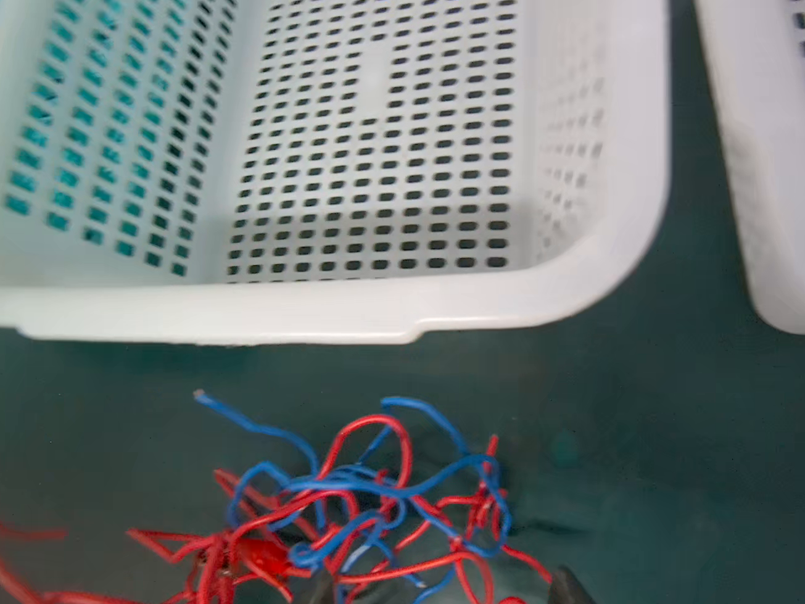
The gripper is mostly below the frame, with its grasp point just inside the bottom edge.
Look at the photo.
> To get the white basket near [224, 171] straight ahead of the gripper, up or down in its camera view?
Go up to aim at the white basket near [224, 171].
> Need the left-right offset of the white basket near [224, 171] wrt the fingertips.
Roughly 5.2 in to the left.
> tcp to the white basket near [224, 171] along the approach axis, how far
8.7 in more.
